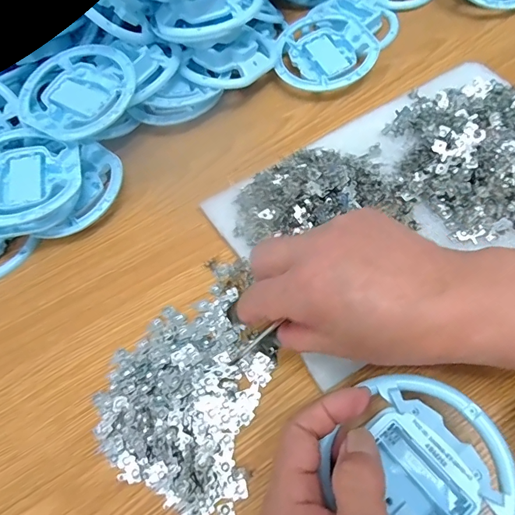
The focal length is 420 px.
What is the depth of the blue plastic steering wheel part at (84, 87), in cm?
37.7
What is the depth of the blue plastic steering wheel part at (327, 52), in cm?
44.2
